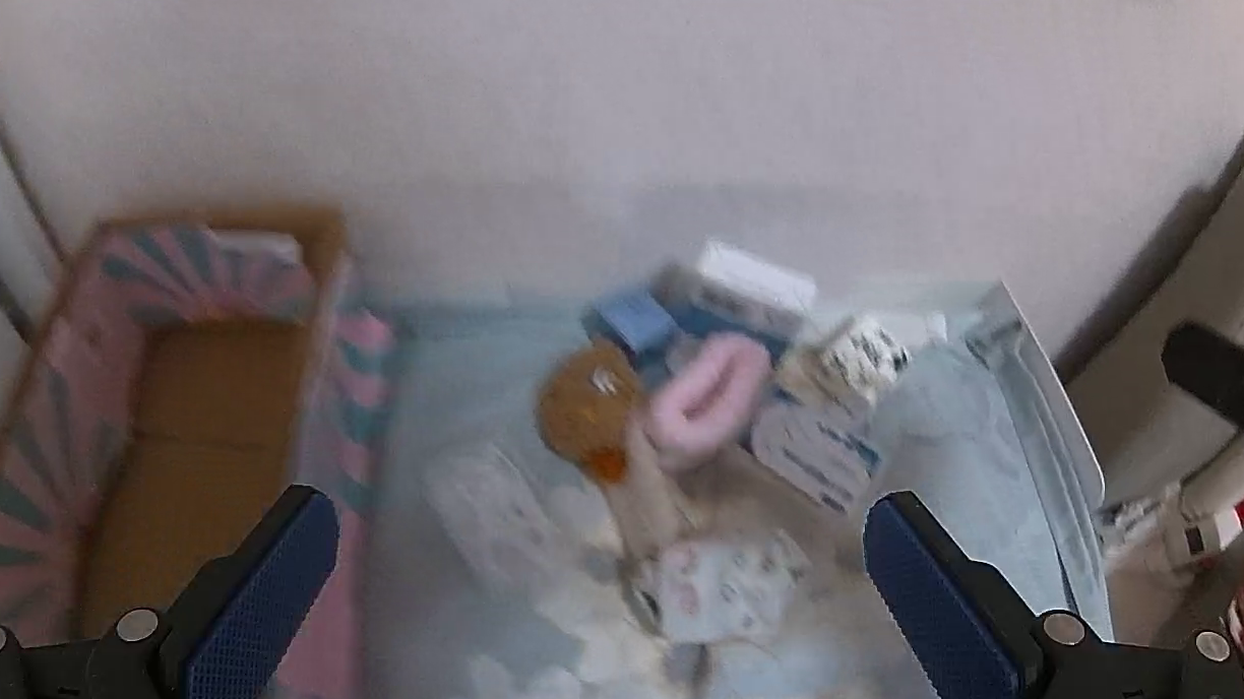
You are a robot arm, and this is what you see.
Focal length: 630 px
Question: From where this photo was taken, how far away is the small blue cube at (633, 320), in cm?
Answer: around 39.2cm

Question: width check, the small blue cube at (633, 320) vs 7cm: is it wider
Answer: no

